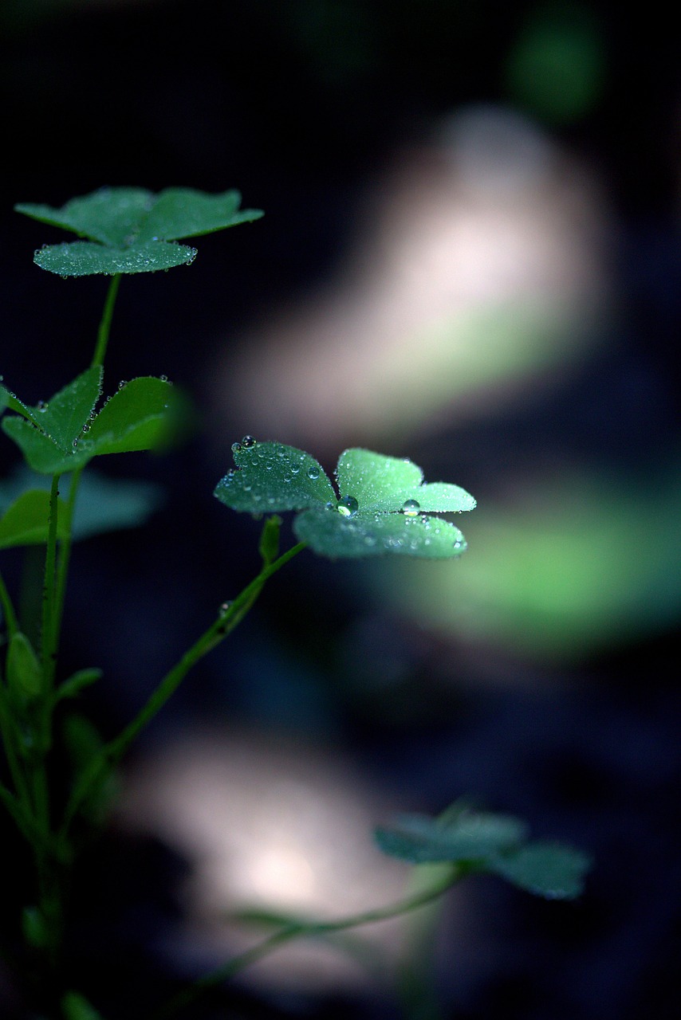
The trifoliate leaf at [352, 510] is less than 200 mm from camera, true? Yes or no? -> yes
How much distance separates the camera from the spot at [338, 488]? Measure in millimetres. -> around 95 mm
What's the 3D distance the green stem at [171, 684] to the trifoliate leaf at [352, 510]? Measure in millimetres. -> around 21 mm
